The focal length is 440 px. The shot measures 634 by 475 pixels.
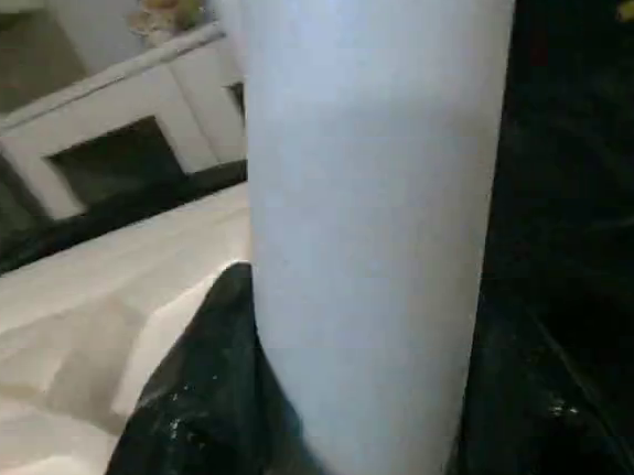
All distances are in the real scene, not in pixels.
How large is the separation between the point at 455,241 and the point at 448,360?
20mm

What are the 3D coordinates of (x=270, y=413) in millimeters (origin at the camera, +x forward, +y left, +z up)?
(76, 8, -31)

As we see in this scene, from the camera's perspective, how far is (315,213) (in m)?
0.063

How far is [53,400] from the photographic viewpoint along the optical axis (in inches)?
10.06

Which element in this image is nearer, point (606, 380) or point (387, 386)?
point (387, 386)

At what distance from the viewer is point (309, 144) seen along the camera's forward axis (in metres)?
0.060

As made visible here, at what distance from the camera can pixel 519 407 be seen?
6.5cm

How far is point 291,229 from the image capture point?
0.215ft

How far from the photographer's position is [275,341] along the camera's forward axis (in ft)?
0.236

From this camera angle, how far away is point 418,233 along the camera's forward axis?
0.062m

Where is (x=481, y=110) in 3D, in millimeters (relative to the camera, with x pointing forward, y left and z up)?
(61, -23, 18)

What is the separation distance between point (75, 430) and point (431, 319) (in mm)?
227

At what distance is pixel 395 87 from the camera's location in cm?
5.6

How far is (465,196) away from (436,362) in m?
0.027

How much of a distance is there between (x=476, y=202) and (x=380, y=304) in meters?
0.021

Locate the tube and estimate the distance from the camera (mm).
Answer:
[375,222], 61 mm

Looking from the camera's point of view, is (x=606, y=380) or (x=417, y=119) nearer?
(x=417, y=119)
